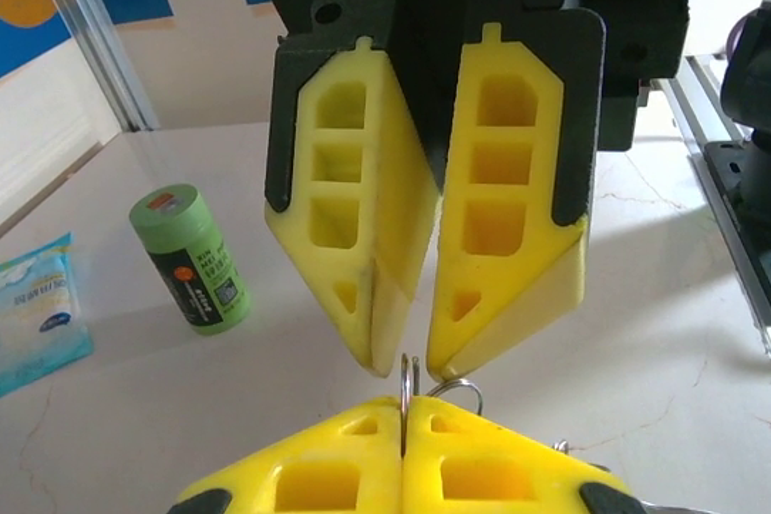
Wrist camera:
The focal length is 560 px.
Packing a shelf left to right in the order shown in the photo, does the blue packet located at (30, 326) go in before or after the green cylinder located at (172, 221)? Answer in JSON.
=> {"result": "before"}
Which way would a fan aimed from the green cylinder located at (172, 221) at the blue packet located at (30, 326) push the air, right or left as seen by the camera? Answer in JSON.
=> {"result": "left"}
